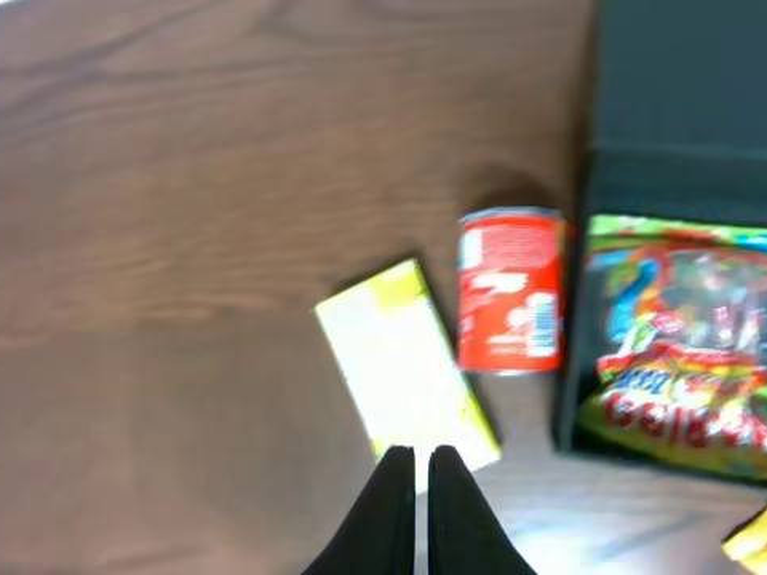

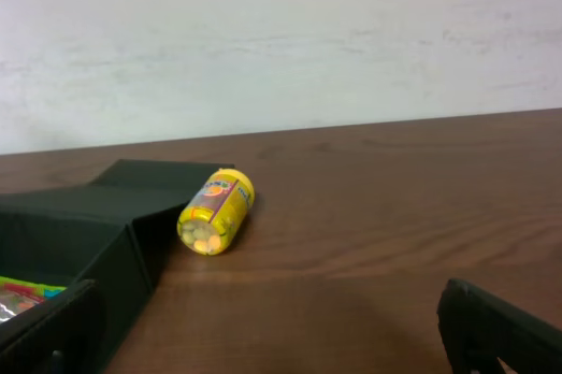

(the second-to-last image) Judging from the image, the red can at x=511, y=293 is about 0.101m long.
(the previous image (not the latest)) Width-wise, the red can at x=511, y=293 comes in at 0.064m.
